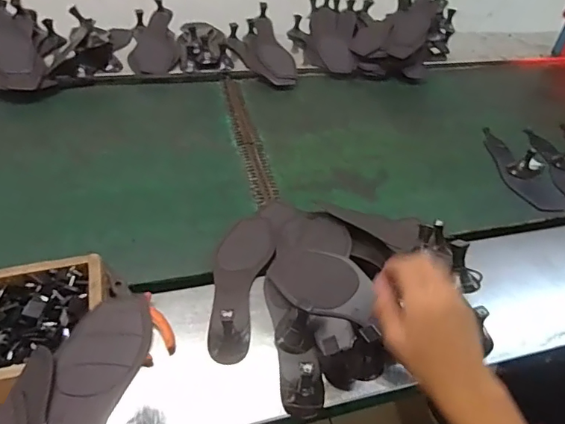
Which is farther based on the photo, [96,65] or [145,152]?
[96,65]

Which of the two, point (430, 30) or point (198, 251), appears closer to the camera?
point (198, 251)

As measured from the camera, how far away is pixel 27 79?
0.960 metres

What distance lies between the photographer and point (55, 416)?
0.344 m

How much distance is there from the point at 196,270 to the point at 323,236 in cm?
18.8

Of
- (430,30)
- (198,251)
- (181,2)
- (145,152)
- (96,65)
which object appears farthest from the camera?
(181,2)

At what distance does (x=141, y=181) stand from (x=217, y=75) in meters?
0.381

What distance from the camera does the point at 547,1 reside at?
6.964 feet

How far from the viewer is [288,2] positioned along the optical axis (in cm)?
186.6

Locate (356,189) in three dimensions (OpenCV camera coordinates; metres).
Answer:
(0.132, -0.041, 0.827)

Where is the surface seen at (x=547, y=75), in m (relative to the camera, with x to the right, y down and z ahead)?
(0.699, -0.359, 1.206)

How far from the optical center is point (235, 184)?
0.805 m

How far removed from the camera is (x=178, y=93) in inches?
39.64

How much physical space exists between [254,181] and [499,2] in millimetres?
1959

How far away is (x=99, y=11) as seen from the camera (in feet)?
5.644

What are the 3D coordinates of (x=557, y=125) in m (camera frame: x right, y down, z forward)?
(0.627, -0.197, 1.042)

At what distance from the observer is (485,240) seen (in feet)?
2.427

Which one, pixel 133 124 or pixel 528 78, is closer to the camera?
pixel 133 124

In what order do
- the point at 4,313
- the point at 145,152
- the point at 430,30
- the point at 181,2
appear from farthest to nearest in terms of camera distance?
the point at 181,2 > the point at 430,30 > the point at 145,152 > the point at 4,313

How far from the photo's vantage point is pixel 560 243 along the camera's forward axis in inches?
29.16

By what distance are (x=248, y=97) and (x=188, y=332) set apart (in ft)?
1.937

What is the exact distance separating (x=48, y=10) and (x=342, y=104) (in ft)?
4.075

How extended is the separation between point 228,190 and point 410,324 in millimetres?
449
